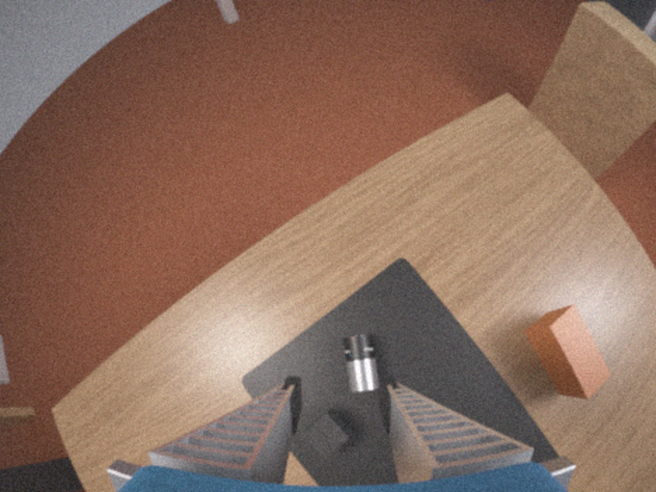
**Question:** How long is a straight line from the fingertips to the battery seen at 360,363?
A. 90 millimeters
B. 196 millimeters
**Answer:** B. 196 millimeters

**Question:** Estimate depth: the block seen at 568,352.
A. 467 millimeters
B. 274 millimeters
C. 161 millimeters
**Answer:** B. 274 millimeters

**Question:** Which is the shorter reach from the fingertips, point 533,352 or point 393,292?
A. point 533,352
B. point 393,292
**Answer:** B. point 393,292

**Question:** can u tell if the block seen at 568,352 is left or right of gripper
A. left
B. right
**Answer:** B. right

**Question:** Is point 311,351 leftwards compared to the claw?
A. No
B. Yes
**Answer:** B. Yes

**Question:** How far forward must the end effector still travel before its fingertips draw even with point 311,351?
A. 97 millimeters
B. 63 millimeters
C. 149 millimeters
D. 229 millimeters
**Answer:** D. 229 millimeters

